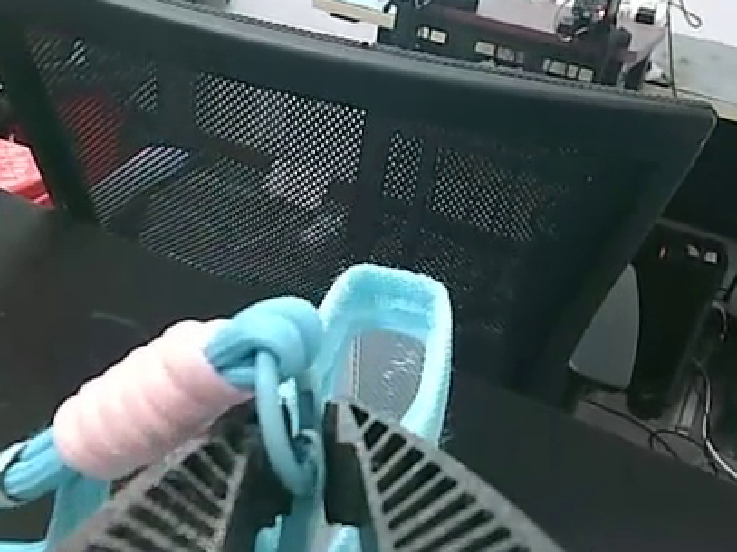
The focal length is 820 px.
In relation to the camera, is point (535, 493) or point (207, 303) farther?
point (207, 303)

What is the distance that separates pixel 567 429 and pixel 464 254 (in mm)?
129

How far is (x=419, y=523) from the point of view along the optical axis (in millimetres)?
101

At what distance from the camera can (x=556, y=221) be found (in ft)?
1.673

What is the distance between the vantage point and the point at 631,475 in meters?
0.471

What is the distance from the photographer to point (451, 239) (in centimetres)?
53.5

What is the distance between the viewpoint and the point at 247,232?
58.8 cm

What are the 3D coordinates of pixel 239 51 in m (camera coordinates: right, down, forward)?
(-0.074, -0.129, 0.470)

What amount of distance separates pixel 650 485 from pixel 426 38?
34.38 inches

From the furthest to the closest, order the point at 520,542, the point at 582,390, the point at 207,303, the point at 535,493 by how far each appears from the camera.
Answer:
the point at 582,390
the point at 207,303
the point at 535,493
the point at 520,542

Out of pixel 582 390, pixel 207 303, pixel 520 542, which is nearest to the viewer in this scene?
pixel 520 542

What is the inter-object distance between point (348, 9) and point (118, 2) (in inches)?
37.52

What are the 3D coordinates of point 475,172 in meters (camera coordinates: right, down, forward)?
(0.064, -0.062, 0.493)

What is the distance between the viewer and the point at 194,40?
18.70 inches

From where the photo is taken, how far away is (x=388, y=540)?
0.324ft

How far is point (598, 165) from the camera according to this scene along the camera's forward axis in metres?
0.475

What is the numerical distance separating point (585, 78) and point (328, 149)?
0.719 metres

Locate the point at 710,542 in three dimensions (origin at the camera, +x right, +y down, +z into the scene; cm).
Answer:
(18.0, 14.0, 43.5)

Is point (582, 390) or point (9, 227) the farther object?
point (582, 390)

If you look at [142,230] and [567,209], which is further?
[142,230]

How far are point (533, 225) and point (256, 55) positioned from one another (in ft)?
0.649

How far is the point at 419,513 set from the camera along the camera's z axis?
0.341 ft

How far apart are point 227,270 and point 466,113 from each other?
24.1 cm
